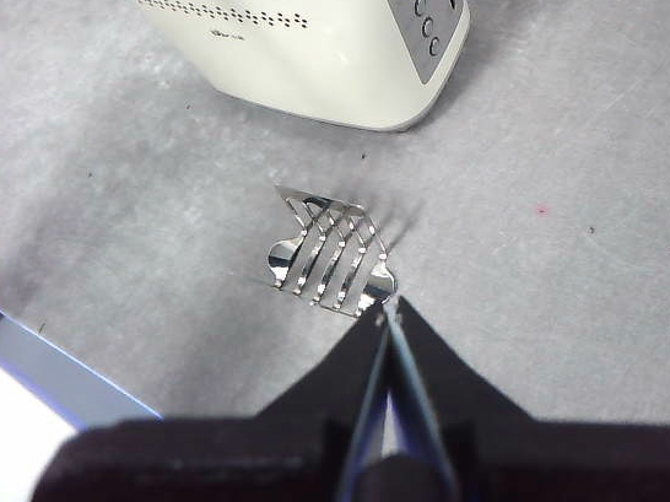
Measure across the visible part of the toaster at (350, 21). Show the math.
Physical span ≈ 25.4 cm
Endpoints: (151, 21), (469, 21)
Span in pixels = 469 - 151 = 318 px
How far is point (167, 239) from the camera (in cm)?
49.5
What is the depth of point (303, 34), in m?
0.363
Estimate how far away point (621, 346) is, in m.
0.346
